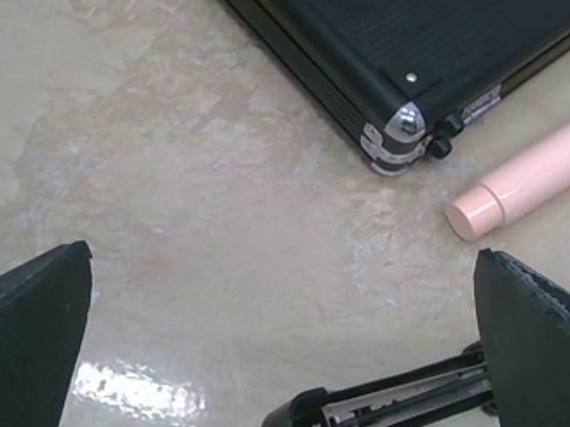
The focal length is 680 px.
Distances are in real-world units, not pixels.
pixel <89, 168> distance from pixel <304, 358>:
6 inches
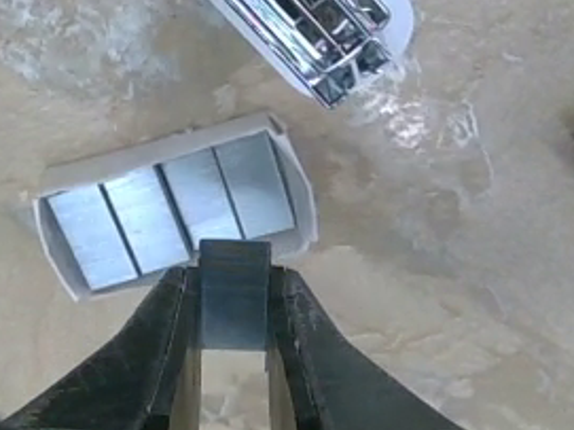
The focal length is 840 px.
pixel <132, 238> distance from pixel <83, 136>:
1 inch
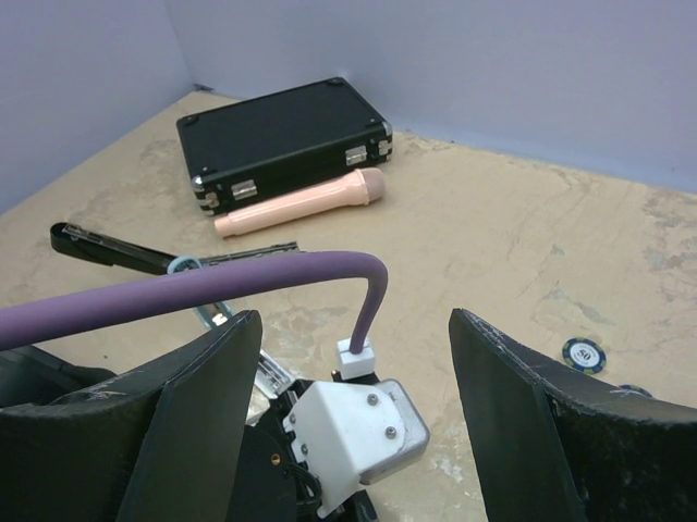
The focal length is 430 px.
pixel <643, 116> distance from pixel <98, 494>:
27 inches
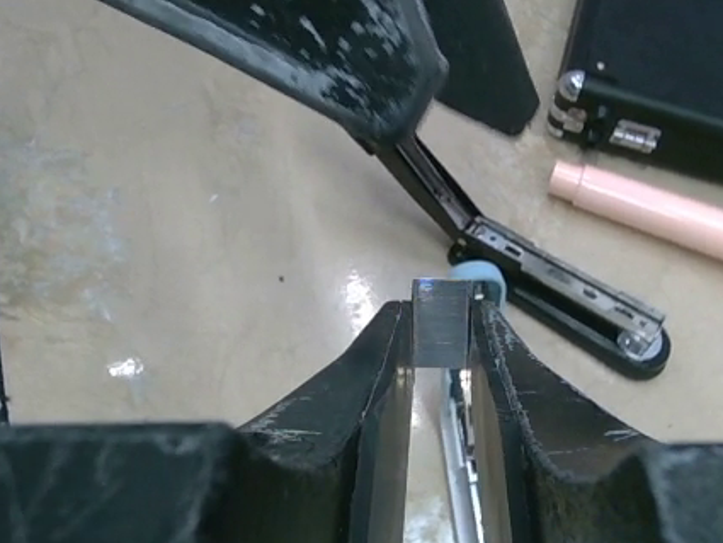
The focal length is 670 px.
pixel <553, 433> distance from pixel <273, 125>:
18 inches
